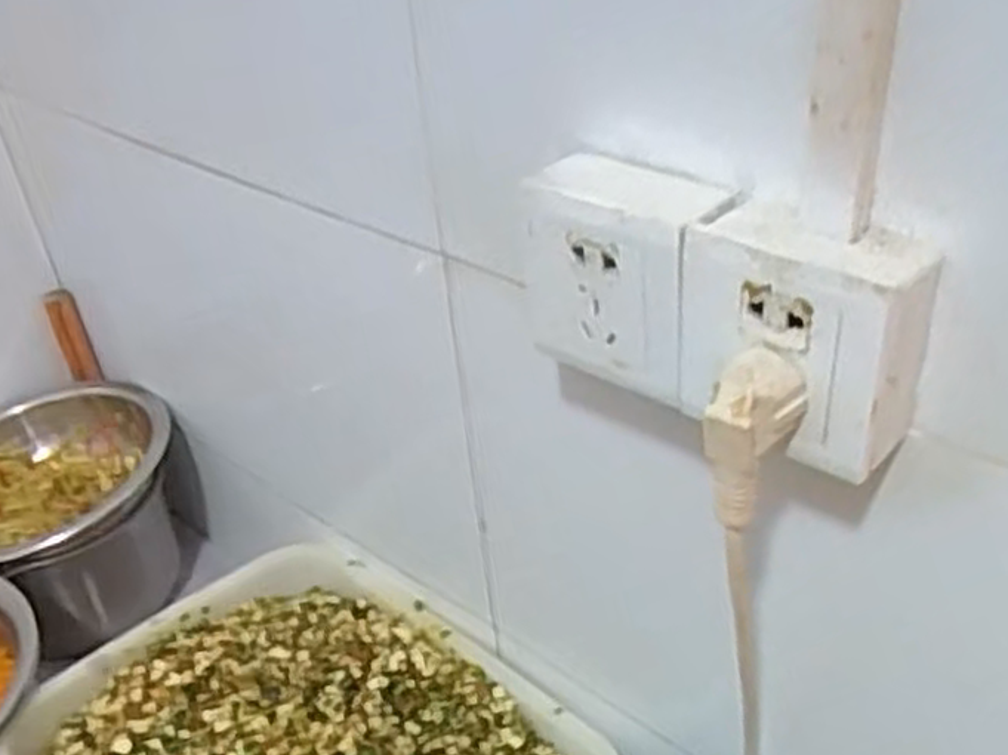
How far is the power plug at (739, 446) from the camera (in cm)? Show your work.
Endpoints: (795, 363), (718, 520)
Actual size ≈ 6.8 cm
Size in the image = √((795 - 718)² + (520 - 363)²) = 175 px
Focal length ≈ 1050 px
Depth = focal length × actual size / size in the image = 1050 × 6.8 / 175 = 40.8 cm
